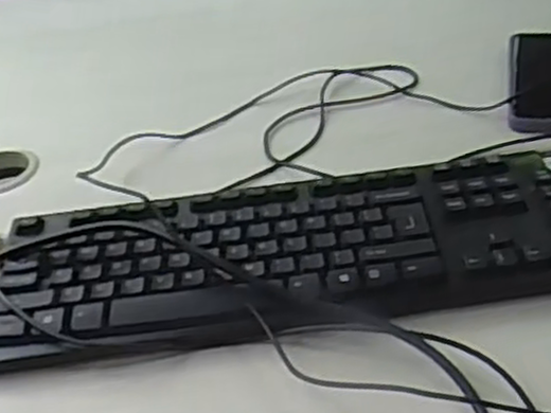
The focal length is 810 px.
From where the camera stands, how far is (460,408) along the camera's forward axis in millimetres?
431

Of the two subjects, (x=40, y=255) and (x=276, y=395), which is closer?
(x=276, y=395)

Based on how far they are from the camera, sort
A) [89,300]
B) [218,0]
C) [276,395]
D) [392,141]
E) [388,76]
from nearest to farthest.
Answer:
[276,395]
[89,300]
[392,141]
[388,76]
[218,0]

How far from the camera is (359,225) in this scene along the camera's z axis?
1.749ft

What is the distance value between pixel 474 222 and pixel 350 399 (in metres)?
0.151

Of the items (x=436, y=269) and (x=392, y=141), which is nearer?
(x=436, y=269)

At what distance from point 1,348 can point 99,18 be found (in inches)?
20.51

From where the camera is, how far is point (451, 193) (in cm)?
54.5

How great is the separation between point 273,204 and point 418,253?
0.112 meters

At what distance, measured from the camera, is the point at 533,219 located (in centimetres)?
51.8

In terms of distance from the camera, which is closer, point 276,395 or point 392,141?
point 276,395

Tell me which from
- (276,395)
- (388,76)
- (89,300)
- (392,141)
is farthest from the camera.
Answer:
(388,76)

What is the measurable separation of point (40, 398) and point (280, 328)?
0.147 m

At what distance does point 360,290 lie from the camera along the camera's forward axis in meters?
0.488

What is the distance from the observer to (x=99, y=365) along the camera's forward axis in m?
0.502

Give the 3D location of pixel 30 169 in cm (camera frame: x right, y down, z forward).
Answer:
(-20.3, -3.0, 69.3)

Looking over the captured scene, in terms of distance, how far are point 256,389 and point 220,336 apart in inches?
1.82

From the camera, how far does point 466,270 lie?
1.616ft

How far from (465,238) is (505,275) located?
38 millimetres

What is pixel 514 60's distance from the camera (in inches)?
27.82

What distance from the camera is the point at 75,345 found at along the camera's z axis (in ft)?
1.629

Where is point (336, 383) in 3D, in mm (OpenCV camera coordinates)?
(35, 102, 458)

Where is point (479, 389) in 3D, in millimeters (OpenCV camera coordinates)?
(112, 101, 434)
